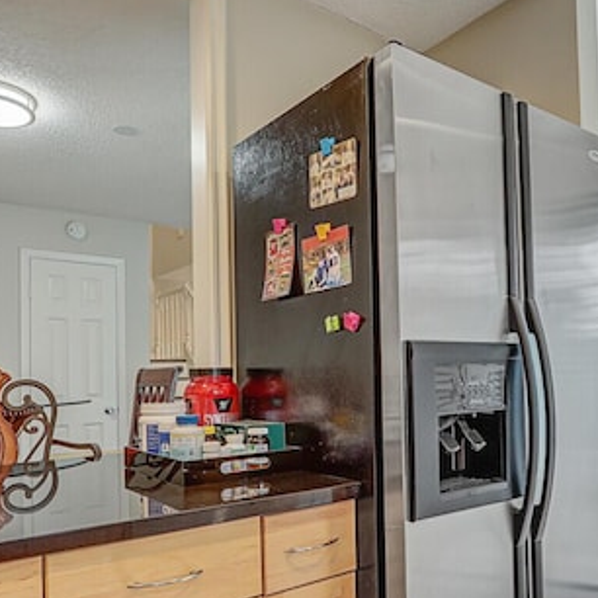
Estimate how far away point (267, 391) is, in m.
1.80
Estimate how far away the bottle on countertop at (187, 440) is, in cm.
149.5
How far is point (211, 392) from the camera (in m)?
1.82
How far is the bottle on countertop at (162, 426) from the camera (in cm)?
166.2
